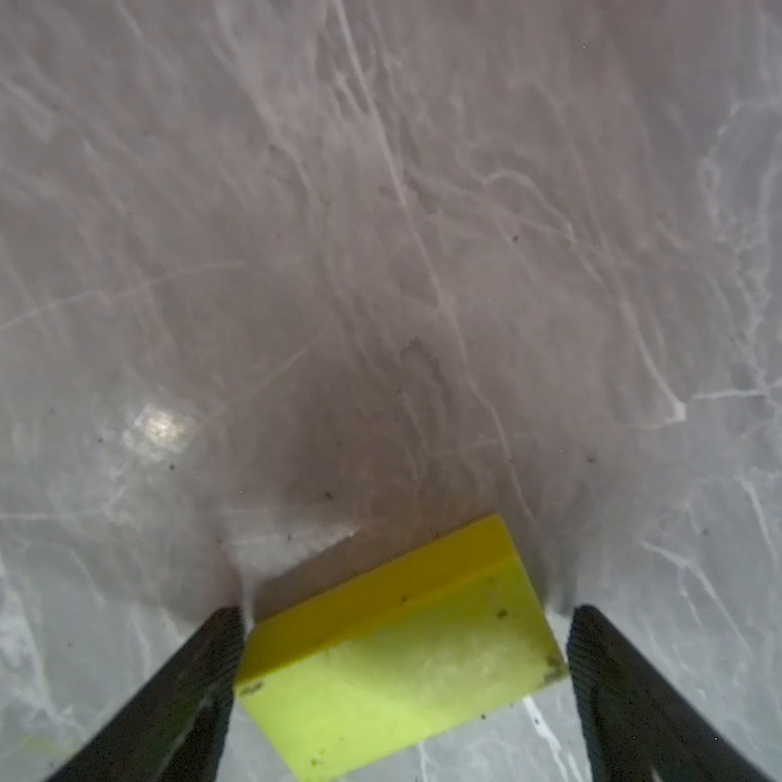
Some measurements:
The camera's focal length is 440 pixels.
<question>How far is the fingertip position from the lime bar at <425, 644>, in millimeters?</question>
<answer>13 millimeters.</answer>
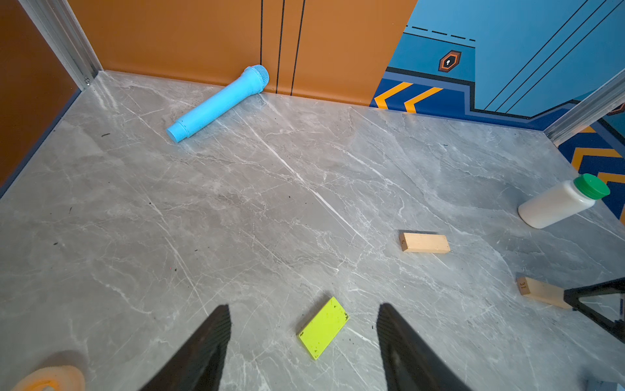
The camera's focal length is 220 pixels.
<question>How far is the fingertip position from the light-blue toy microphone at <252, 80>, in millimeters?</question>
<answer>442 millimeters.</answer>
